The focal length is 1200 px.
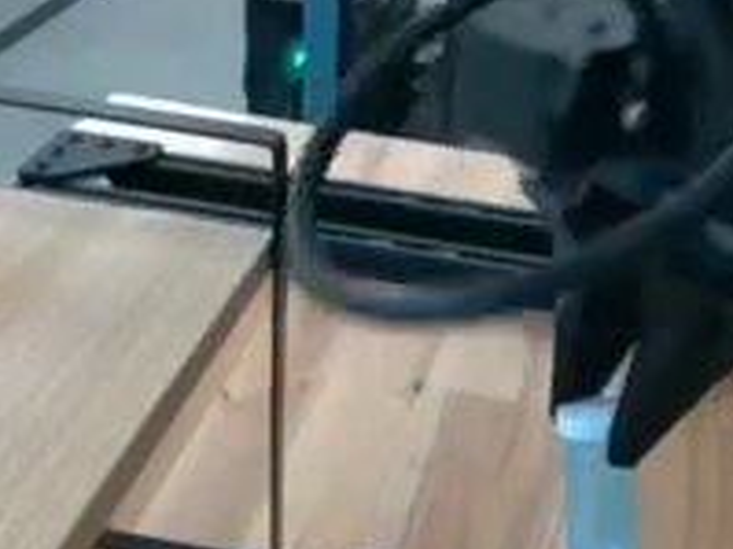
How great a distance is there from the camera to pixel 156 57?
3.138 m

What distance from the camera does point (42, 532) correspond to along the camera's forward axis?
0.267 meters

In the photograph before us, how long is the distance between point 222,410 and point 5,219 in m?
0.187

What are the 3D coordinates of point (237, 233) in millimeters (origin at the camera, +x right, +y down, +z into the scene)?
(-39, -12, 389)

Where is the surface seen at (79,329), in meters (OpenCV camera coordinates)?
(-0.076, 0.016, 0.338)

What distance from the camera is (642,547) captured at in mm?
475

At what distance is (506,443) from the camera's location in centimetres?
53.4

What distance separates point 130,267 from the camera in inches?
14.45

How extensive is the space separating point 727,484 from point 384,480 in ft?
0.500

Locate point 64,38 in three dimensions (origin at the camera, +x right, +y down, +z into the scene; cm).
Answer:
(-74.9, -58.7, 324.9)

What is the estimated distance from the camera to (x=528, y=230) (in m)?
0.674

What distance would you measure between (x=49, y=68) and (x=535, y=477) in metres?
2.743

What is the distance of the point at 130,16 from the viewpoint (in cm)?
341.2

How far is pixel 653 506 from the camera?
497 mm

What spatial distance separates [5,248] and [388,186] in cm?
37.9

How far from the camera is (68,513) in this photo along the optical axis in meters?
0.272
